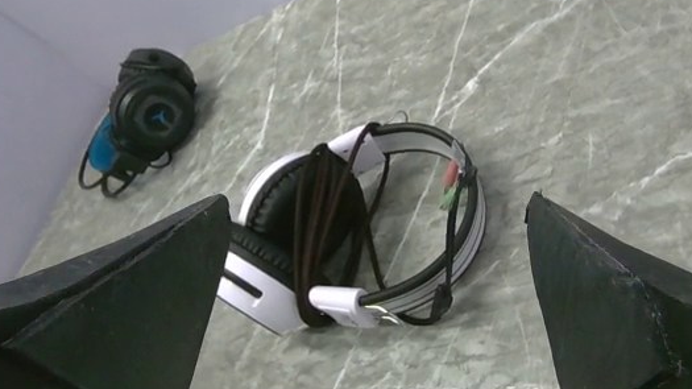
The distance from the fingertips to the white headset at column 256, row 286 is 232 millimeters.
